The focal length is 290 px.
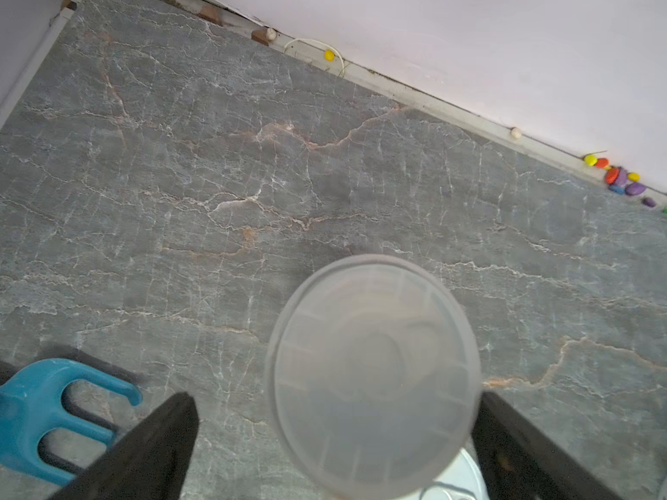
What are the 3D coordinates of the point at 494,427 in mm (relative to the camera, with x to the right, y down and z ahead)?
(44, 45, 80)

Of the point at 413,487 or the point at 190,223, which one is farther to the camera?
the point at 190,223

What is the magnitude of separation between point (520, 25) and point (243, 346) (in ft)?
0.968

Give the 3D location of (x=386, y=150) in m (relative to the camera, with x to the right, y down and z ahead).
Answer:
(0.046, -0.082, 0.252)

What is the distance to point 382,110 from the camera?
257 mm

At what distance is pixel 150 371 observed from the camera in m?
0.214

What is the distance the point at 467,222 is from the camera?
0.813 ft

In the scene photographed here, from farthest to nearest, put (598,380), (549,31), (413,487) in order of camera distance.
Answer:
(598,380) > (549,31) > (413,487)

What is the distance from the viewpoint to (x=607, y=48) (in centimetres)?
19.6

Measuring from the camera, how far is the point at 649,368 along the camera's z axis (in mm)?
242

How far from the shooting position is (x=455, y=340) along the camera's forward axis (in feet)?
0.286

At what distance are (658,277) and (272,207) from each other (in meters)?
0.334

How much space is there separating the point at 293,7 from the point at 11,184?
271 millimetres

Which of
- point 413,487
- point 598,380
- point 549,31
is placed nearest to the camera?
point 413,487

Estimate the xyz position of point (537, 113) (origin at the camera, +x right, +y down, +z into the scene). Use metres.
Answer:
(0.180, -0.114, 0.257)

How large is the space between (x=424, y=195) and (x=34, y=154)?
324 mm

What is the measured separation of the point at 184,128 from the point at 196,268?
11.3 centimetres

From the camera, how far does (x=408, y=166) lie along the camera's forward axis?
0.251m

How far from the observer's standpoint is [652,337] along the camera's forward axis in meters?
0.246

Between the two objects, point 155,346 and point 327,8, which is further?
point 327,8

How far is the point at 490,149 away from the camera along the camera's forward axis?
0.260 m

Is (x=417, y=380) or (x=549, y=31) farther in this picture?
(x=549, y=31)

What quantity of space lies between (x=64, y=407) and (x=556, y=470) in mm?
286
